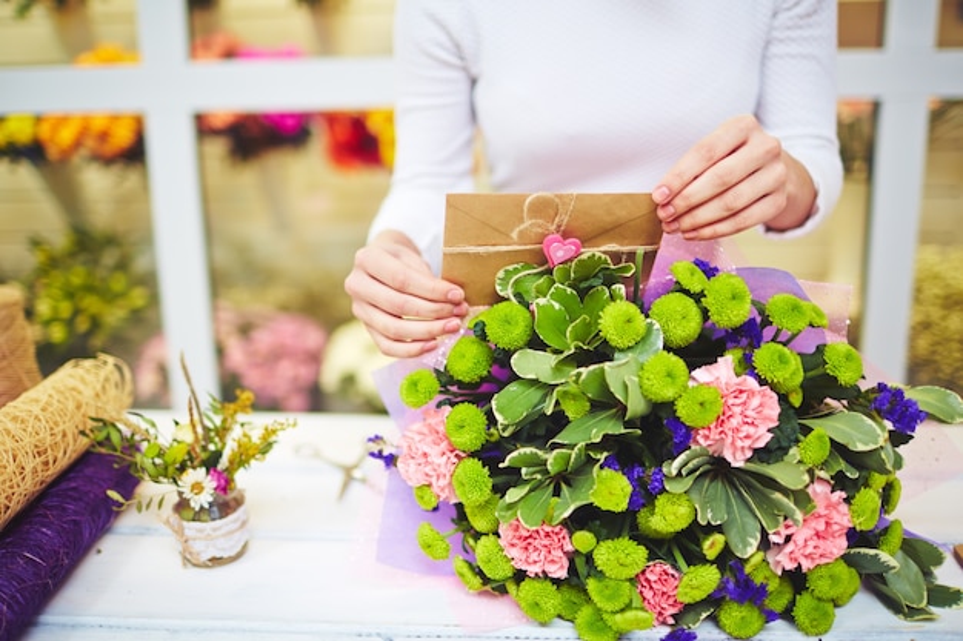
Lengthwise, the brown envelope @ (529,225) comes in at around 18.7 centimetres.
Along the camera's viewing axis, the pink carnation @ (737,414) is 94.1 centimetres out.
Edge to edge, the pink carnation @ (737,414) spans 7.2 centimetres.
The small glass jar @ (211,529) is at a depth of 112.4 centimetres.
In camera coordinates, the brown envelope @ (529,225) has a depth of 100.5 centimetres.
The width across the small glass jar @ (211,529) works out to 7.1 centimetres.
